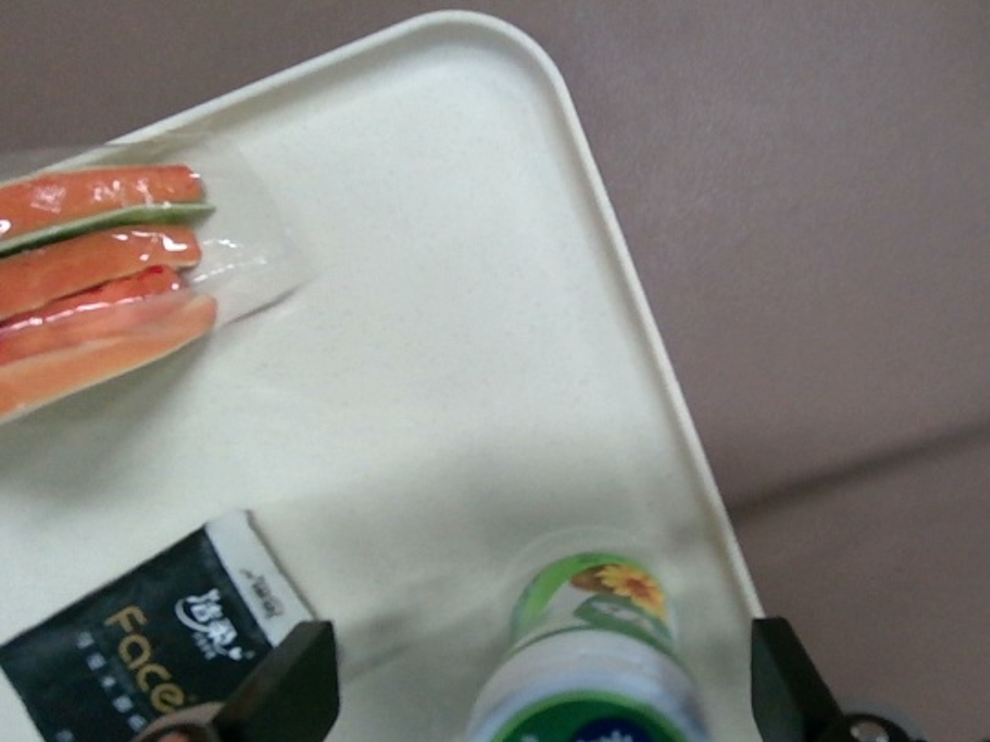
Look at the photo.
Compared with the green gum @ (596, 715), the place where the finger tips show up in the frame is higher.
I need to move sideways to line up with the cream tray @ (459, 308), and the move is 32 millimeters to the left.
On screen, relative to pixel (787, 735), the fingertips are higher.
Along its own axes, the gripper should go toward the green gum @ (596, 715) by 10 millimeters to the right and 9 millimeters down.
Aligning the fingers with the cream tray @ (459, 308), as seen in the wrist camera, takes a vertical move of 68 millimeters up.
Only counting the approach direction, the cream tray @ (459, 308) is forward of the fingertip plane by 69 millimeters.
